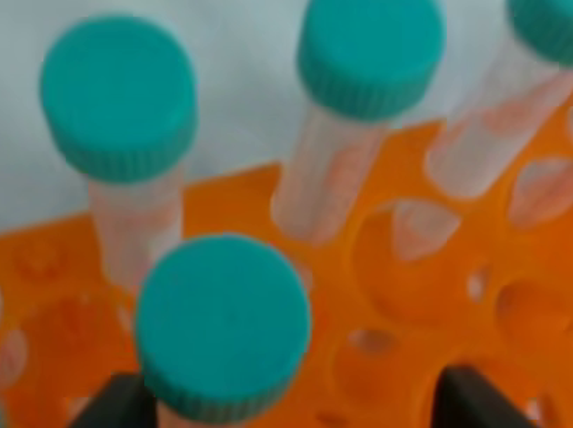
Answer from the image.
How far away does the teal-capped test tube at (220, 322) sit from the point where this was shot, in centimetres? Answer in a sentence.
The estimated depth of the teal-capped test tube at (220, 322) from the camera is 8.9 cm.
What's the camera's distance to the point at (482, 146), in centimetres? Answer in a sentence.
Seen from the camera, the point at (482, 146) lies at a depth of 17.8 cm.
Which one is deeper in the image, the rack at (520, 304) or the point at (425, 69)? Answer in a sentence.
Of the point at (425, 69) and the rack at (520, 304), the more distant from the viewpoint is the rack at (520, 304).
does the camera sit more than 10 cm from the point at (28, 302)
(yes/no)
Yes
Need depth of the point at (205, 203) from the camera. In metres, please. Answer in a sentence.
From the lens, the point at (205, 203) is about 0.179 m away.
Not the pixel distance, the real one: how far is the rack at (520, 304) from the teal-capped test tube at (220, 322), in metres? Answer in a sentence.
The Euclidean distance from the rack at (520, 304) to the teal-capped test tube at (220, 322) measures 0.111 m.
